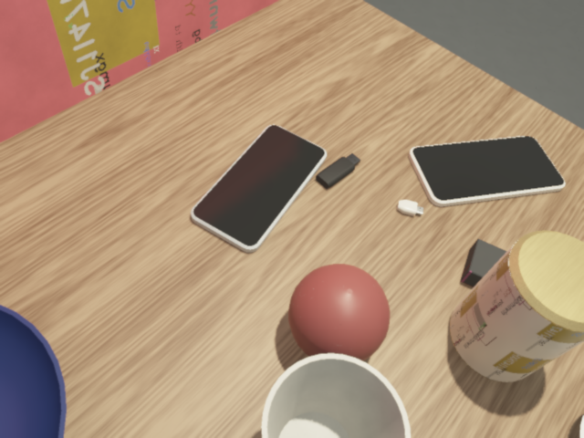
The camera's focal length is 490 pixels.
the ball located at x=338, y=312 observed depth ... 32.5 centimeters
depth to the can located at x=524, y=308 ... 31.1 centimeters
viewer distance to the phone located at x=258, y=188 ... 45.6 centimeters
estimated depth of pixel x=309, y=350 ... 34.1 centimeters
